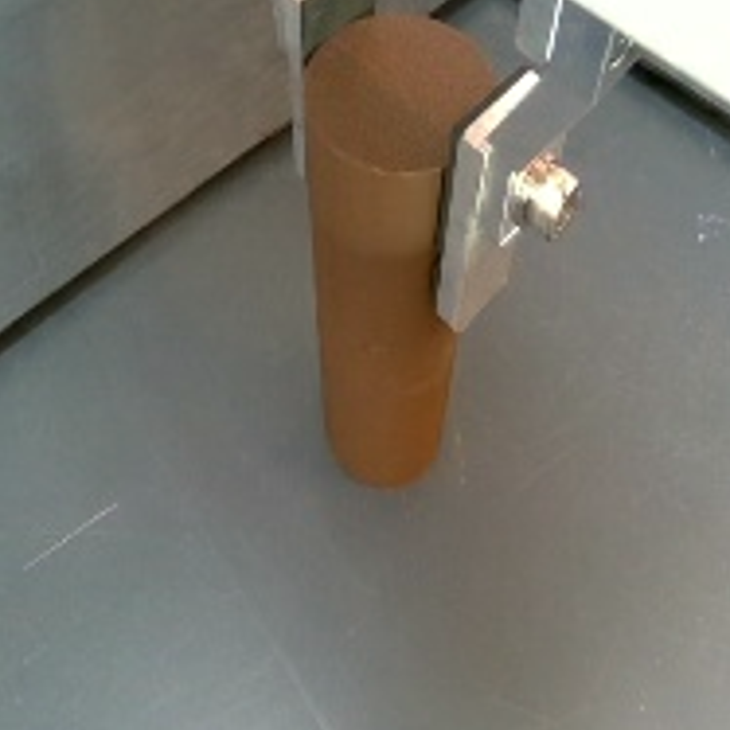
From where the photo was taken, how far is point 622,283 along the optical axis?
0.234 meters

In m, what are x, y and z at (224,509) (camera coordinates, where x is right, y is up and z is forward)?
(-0.045, -0.034, 0.194)

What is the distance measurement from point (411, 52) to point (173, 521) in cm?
12.7

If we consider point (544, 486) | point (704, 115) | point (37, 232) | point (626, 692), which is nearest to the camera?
point (626, 692)

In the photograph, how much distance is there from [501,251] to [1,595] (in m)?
0.164

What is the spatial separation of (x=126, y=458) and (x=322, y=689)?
8.7cm

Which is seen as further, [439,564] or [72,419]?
[72,419]

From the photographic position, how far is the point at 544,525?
191mm

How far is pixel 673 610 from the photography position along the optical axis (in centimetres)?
17.8

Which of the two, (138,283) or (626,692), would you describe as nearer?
(626,692)

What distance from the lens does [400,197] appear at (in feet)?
0.404

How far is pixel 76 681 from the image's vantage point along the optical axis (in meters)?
0.172

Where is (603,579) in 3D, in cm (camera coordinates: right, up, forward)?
(7.0, -4.8, 18.3)

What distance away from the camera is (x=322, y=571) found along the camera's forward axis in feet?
0.608

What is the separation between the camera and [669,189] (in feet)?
0.845

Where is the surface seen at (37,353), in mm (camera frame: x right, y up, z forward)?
(-121, 3, 223)

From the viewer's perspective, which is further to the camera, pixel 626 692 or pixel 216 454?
pixel 216 454

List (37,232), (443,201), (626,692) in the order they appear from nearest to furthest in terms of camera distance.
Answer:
(443,201), (626,692), (37,232)

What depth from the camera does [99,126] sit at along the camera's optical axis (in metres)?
0.230

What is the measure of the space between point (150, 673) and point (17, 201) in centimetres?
13.6

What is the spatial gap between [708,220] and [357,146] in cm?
19.0

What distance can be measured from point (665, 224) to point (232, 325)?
6.92 inches

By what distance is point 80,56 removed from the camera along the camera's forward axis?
0.736ft
